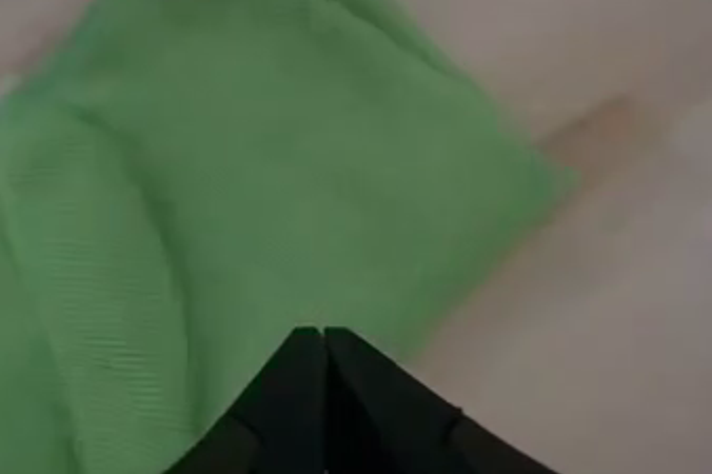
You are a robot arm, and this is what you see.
Q: How far from the tips of my gripper is the bright green microfiber towel at (249, 175)? [millimeters] A rough figure will do.
A: 114
